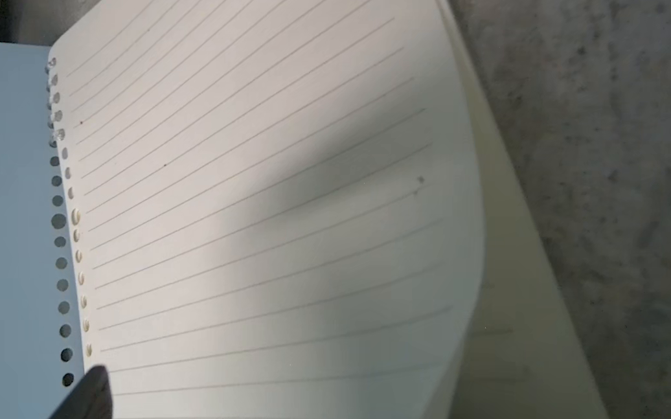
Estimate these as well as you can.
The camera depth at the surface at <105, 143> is 178 millimeters.
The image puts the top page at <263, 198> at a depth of 130 millimeters.
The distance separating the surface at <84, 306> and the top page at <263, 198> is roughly 119 millimeters.
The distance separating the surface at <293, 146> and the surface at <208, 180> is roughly 36 millimeters.
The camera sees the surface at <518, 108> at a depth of 101 millimeters.
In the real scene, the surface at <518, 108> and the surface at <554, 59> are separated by 11 millimeters, point to point.
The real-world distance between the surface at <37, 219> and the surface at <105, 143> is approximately 50 millimeters.
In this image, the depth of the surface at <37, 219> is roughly 183 millimeters.
